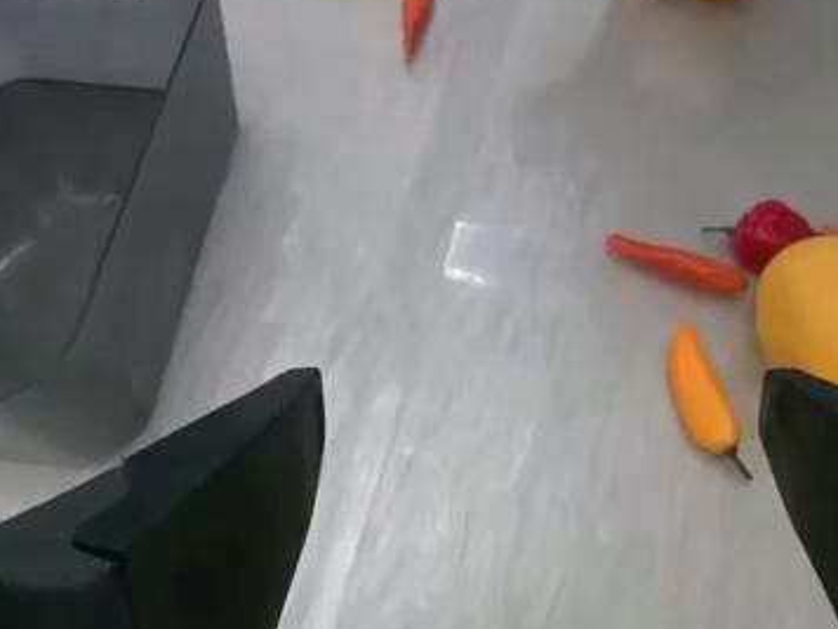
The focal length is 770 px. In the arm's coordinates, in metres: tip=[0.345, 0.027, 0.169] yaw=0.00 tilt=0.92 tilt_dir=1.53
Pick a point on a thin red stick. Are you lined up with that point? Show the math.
Thin red stick: at (417, 12)
Going straight down, the gripper lands at: (481, 619)
Gap right in the image ≈ -0.032 m
Gap up in the image ≈ 0.275 m
Image right, in the arm's axes = (cos(yaw), sin(yaw)) = (cos(0.00), sin(0.00)) = (1.000, 0.000)
Image up, in the arm's axes = (-sin(yaw), cos(yaw)) = (0.000, 1.000)
Move = gap right × image right + gap up × image up = -0.032 × (1.000, 0.000) + 0.275 × (0.000, 1.000) = (-0.032, 0.275) m
Goal = tip + move = (0.345, 0.027) + (-0.032, 0.275) = (0.313, 0.302) m
Length of the move = √((-0.032)² + 0.275²) = 0.277 m
Lined up (within 0.02 m)? 0.277 ≥ 0.02, so no
